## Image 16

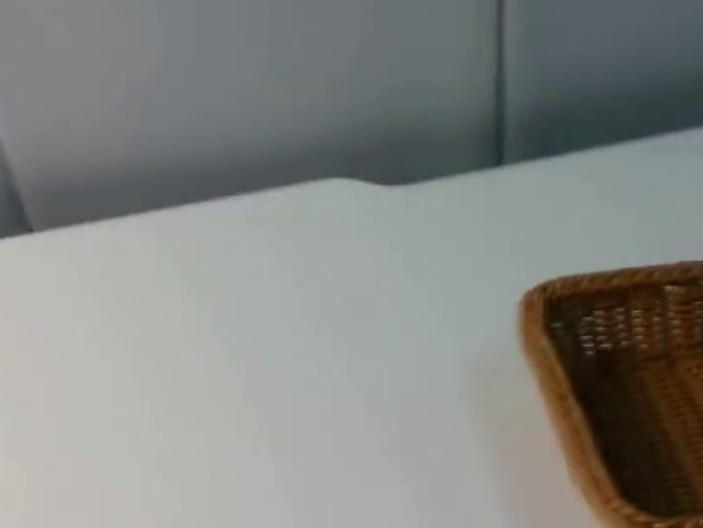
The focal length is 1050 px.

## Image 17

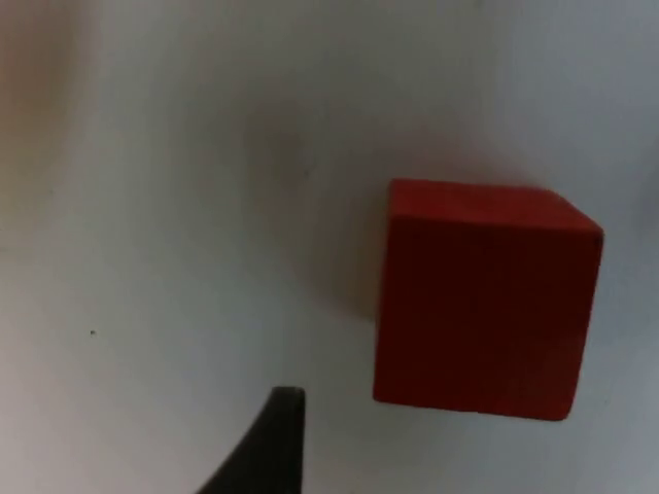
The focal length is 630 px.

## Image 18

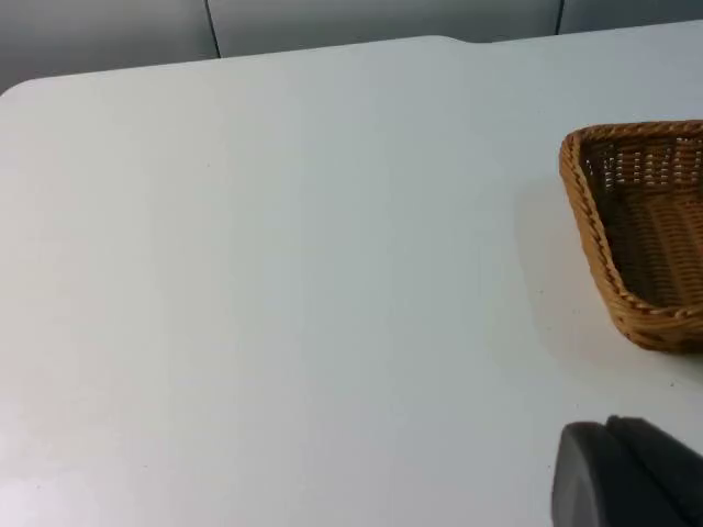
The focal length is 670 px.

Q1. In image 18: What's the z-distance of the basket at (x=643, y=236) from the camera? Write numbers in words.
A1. Twenty-one inches.

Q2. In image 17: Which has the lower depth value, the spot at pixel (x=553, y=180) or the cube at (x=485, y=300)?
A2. The cube at (x=485, y=300).

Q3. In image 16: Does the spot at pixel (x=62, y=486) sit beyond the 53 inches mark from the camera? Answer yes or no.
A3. No.

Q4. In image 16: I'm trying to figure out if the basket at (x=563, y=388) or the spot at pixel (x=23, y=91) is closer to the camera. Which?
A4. The basket at (x=563, y=388).

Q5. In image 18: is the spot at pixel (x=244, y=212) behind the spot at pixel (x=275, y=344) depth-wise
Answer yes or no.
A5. Yes.

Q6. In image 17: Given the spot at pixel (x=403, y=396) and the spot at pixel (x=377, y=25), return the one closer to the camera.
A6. The spot at pixel (x=403, y=396).

